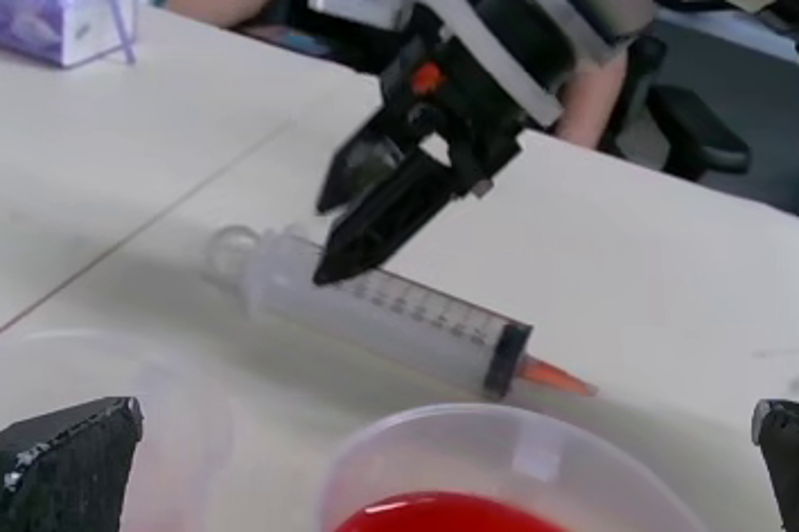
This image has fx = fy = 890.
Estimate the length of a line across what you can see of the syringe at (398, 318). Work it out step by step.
Physical size ≈ 21.2 cm
Edges: (209, 251), (596, 389)
Size in the image = sqrt((596 - 209)^2 + (389 - 251)^2) = 411 px
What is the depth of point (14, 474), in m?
0.07
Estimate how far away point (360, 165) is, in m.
0.38
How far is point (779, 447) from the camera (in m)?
0.10
